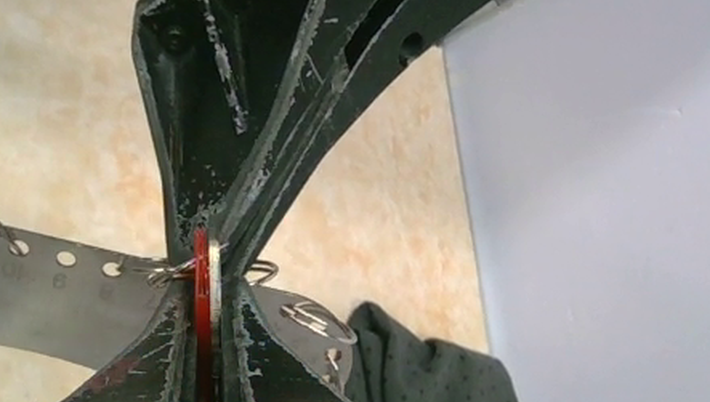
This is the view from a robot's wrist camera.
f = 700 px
Which is more close to camera, pixel (390,287) or pixel (335,87)?
pixel (335,87)

Depth order question: does pixel (18,124) come after pixel (619,263) going away from the camera?
No

Which is the far one, pixel (140,370) or pixel (613,117)?
pixel (613,117)

Need depth of pixel (694,55) from the camera. Use cm. Leave out the unit.
82.7

Can you estimate how far pixel (619,263) is from pixel (140,370) (cm)? Leave out the unit.
80.4

